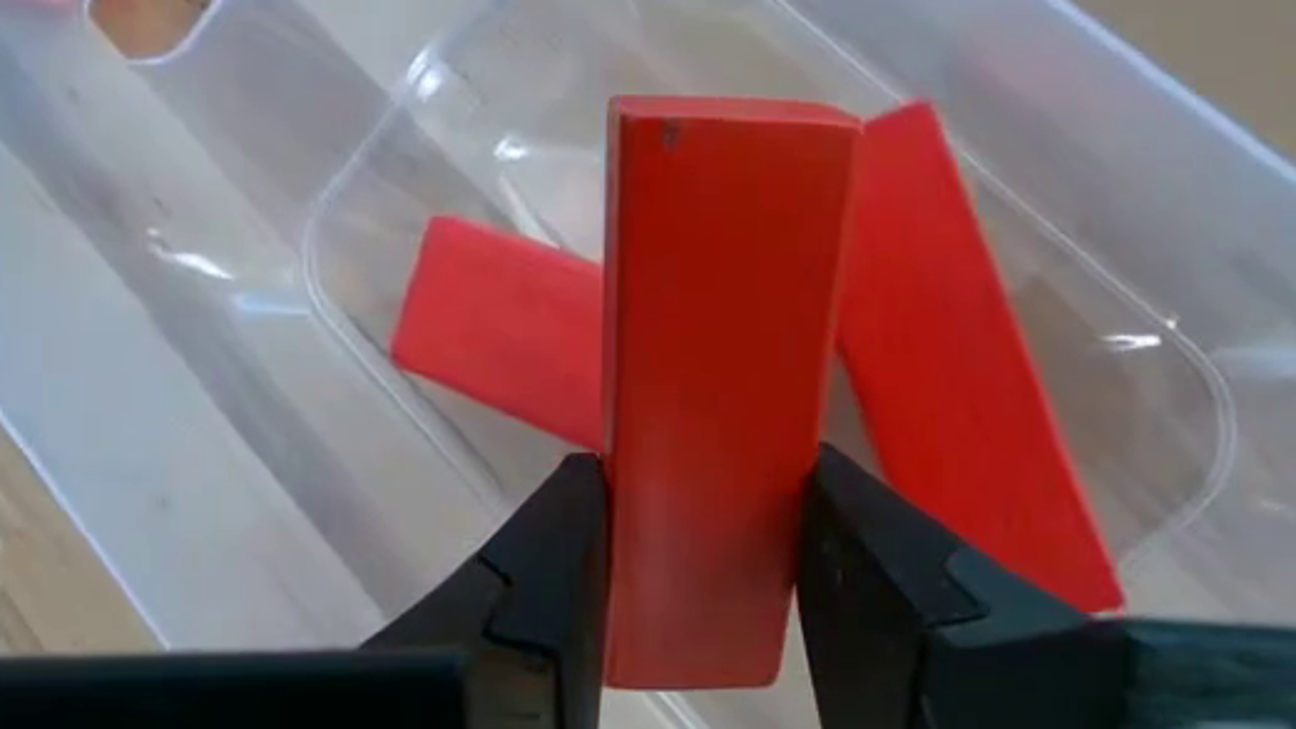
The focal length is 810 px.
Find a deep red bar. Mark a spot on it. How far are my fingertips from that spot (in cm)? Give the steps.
Where the fingertips would meet: pixel (692, 483), depth ≈ 10.9 cm
Deep red bar: pixel (730, 180), depth ≈ 7.9 cm
Forward = object depth - fingertip depth = 7.9 - 10.9 = -3.0 cm
Right of the fingertips ≈ 0.1 cm
Down from the fingertips ≈ -3.5 cm
Distance = √(forward² + right² + down²) = √((-3.0)² + 0.1² + (-3.5)²) = 4.6 cm
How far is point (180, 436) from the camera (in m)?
0.204
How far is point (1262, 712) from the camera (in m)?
0.036
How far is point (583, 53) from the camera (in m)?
0.174
